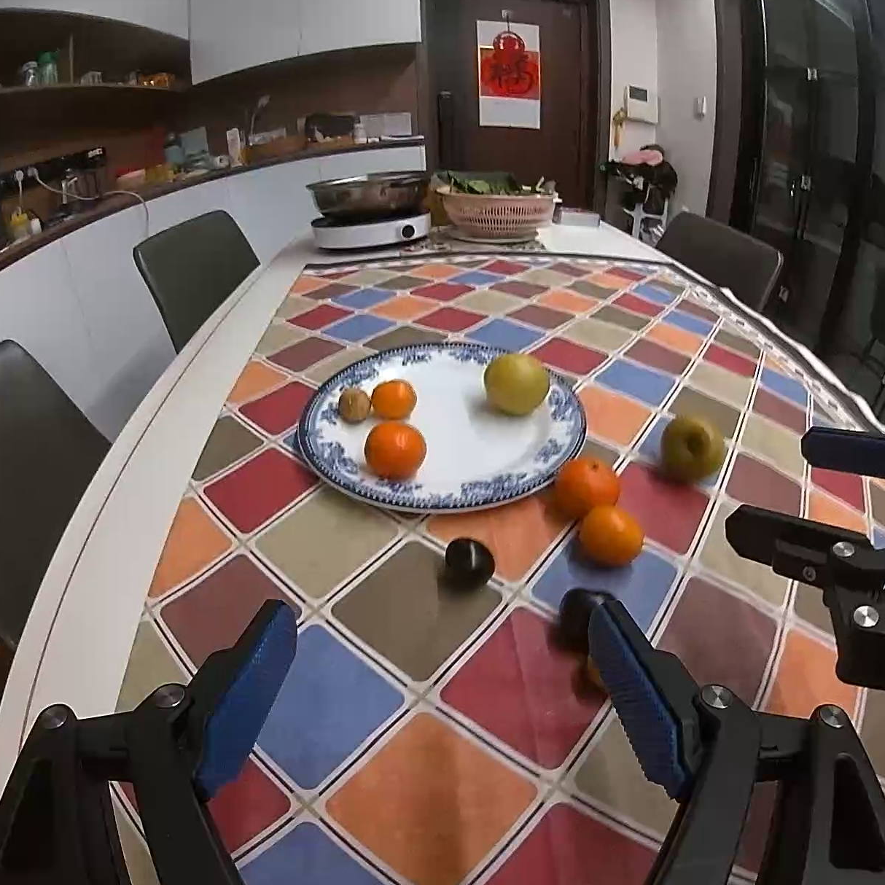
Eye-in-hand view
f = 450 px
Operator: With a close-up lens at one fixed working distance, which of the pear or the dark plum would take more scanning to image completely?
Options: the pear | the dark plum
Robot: the pear
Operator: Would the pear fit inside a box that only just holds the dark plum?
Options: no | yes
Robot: no
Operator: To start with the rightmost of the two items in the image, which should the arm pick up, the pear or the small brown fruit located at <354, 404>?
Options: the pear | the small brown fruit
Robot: the pear
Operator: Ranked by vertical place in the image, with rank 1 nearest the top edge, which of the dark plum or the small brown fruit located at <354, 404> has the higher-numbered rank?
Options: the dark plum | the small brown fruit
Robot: the dark plum
